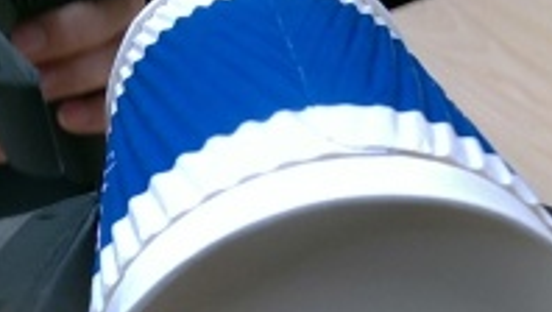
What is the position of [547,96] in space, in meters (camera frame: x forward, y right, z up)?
(0.337, 0.146, 0.032)

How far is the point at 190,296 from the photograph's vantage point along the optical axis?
54 millimetres

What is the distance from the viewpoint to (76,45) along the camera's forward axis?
0.645 ft

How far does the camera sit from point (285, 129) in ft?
0.194

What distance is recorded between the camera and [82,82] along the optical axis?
20.4 cm

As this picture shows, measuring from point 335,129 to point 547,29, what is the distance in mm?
383

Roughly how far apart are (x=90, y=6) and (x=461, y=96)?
23.6 cm

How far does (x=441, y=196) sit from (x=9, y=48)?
3.90 inches

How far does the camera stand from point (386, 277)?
5.7 centimetres

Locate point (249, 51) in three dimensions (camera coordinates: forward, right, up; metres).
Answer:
(0.075, -0.003, 0.013)

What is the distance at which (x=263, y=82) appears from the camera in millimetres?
68

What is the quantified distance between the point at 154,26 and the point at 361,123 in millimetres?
49

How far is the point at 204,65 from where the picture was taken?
0.247 ft

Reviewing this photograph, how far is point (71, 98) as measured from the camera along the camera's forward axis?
210 mm

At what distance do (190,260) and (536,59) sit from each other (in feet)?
1.195

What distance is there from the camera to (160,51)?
0.085 meters

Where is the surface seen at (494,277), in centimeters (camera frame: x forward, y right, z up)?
(6.0, 2.1, -1.2)
